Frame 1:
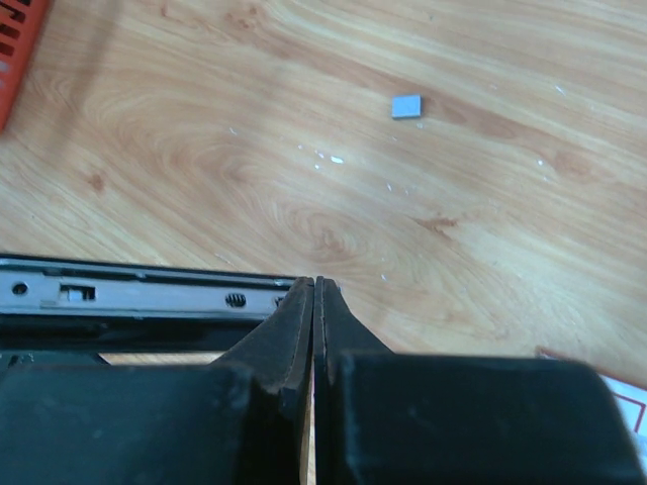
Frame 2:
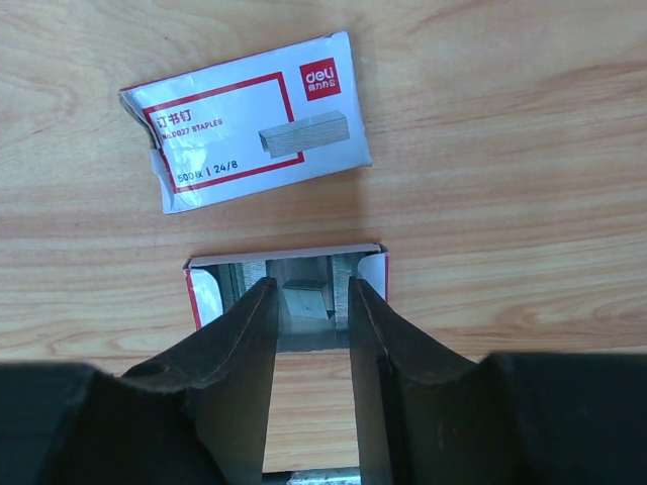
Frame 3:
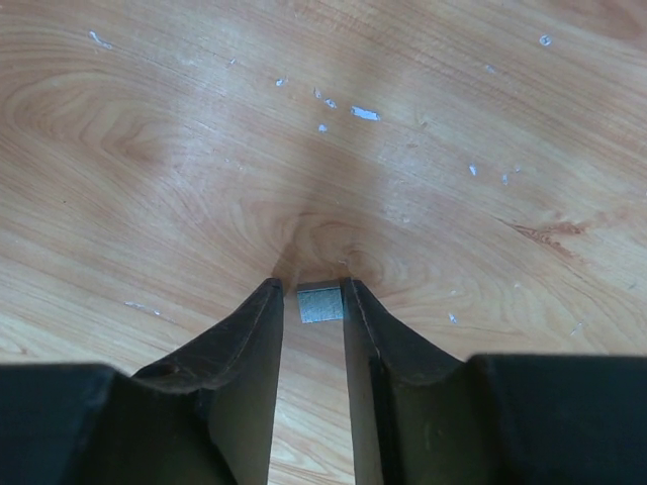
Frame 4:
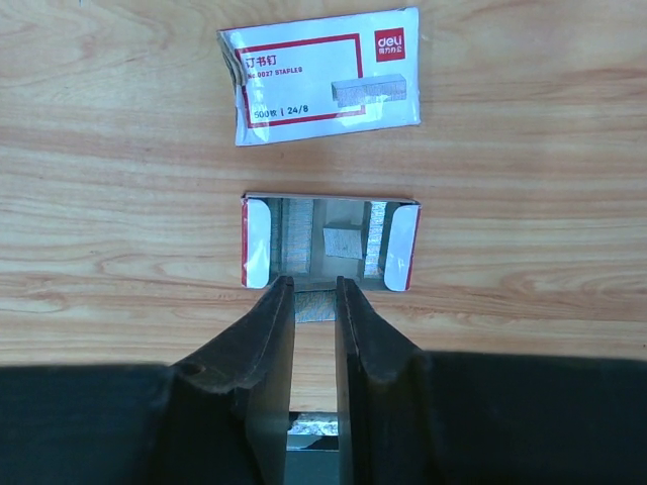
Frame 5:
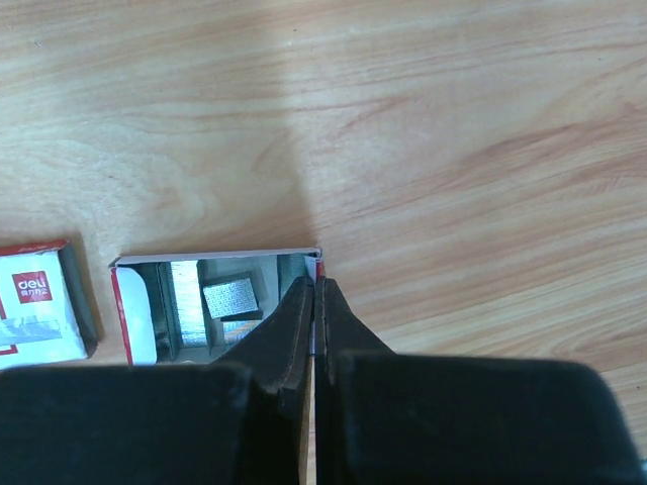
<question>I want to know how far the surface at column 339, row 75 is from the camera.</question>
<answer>13.7 cm.</answer>
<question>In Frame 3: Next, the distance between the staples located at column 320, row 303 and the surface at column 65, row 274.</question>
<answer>9.1 cm.</answer>
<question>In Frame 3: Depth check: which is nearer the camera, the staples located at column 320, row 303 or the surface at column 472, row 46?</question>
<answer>The surface at column 472, row 46.</answer>
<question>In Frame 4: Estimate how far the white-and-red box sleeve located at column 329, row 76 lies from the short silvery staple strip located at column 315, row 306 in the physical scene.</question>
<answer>9.4 cm.</answer>
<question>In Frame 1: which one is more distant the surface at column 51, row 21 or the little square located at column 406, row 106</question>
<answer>The surface at column 51, row 21.</answer>
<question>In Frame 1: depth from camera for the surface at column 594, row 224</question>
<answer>22.6 cm.</answer>
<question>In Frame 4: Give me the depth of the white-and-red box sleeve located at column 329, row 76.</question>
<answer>14.9 cm.</answer>
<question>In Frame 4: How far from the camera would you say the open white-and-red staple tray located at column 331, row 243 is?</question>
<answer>17.8 cm.</answer>
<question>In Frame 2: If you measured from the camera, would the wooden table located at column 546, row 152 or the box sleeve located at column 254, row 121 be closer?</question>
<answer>The box sleeve.</answer>
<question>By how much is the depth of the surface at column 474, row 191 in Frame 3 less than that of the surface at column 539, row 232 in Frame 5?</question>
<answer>2.5 cm.</answer>
